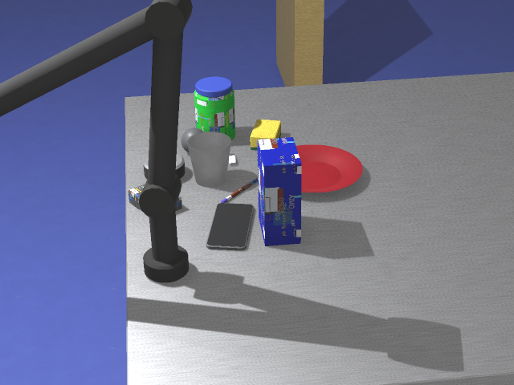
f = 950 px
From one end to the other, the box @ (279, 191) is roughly 0.20 m.
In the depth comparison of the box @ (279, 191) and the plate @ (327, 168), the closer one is the box.
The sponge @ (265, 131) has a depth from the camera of 2.06 m.
